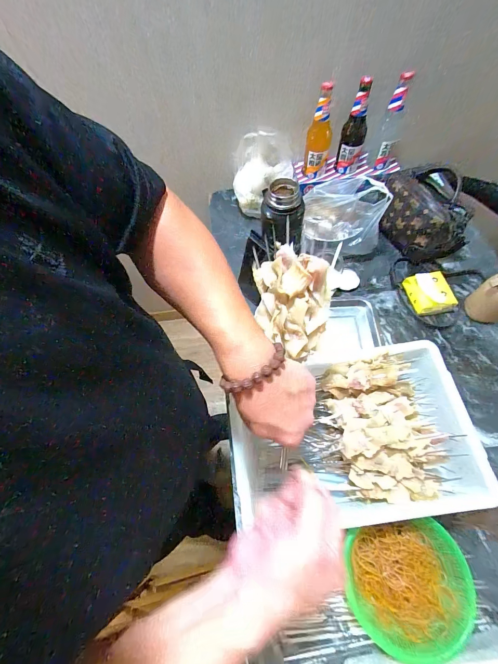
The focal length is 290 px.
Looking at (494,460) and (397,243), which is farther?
(397,243)

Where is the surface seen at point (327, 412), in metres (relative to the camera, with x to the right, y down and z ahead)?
(0.146, 0.149, 0.538)

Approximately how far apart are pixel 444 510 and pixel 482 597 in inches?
7.13

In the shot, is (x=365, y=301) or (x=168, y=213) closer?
(x=168, y=213)

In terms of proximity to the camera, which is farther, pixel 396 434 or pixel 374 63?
pixel 374 63

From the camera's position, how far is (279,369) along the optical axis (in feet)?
1.030

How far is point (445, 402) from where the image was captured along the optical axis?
515mm

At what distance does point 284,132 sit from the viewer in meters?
0.746

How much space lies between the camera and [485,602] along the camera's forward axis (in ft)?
1.538

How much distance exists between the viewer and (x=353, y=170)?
0.843 metres

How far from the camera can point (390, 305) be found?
0.705 meters

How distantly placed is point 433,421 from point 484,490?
4.49 inches

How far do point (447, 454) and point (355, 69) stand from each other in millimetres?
767

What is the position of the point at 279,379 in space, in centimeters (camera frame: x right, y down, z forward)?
(3.3, 5.1, 31.3)

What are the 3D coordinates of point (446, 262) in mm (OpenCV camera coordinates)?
(502, -176, 736)

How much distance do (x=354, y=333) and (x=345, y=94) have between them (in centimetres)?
54.3

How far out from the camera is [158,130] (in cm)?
77.0

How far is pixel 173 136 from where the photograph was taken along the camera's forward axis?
30.80 inches

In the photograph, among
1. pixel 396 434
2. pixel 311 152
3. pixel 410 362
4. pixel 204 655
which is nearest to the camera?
pixel 204 655

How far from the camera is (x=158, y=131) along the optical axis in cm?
77.3

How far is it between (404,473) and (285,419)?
11.73 inches

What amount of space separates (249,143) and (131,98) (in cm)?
30.7

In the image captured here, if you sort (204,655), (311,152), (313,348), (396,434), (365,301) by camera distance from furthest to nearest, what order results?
(311,152) → (365,301) → (396,434) → (313,348) → (204,655)
